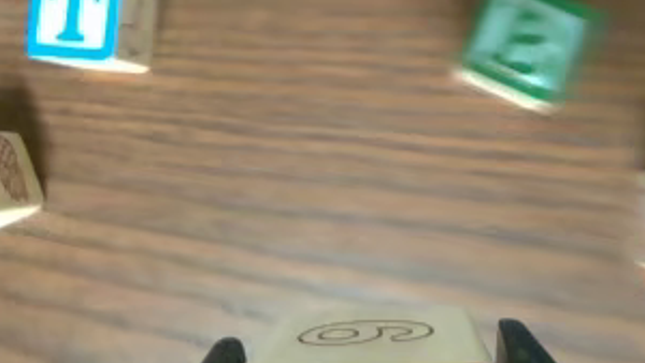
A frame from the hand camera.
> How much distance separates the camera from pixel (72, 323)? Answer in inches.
I'd estimate 10.1 in.
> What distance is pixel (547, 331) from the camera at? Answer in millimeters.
227 mm from the camera.
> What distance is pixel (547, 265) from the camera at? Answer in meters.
0.226 m, roughly.
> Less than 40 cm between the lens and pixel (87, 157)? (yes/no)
yes
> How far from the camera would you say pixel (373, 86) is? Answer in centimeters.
The camera is 23.5 cm from pixel (373, 86).
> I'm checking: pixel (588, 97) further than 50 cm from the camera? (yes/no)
no
